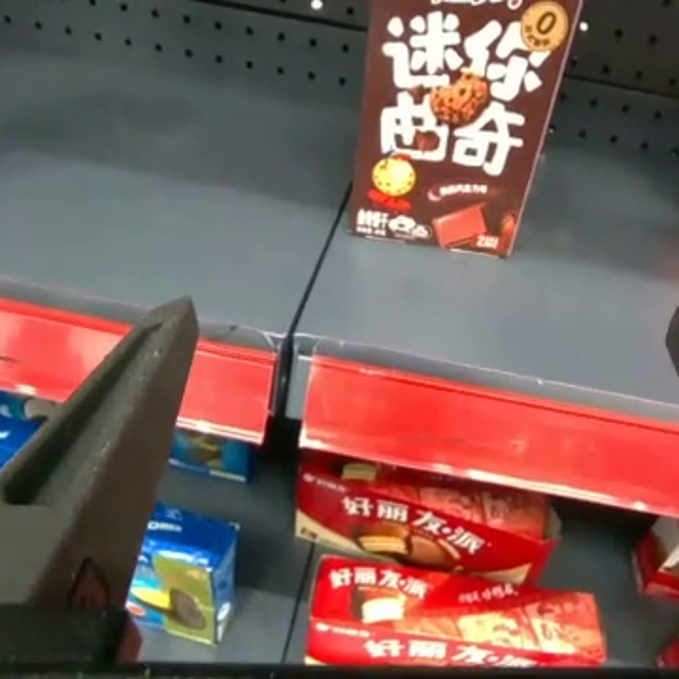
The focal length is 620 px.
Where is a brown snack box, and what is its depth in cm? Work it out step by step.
Position in the image: (464, 57)
Endpoints: (363, 108), (545, 128)
Size in pixels = sqrt((545 - 363)**2 + (128 - 108)**2) = 183 px
Actual size ~ 8.3 cm
Distance from the camera = focal length * actual size / size in pixels = 620 * 8.3 / 183 = 28.1 cm
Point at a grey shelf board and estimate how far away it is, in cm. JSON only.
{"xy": [540, 323], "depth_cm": 28.0}
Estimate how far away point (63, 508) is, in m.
0.074
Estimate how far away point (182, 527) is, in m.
0.474
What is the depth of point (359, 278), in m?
0.288
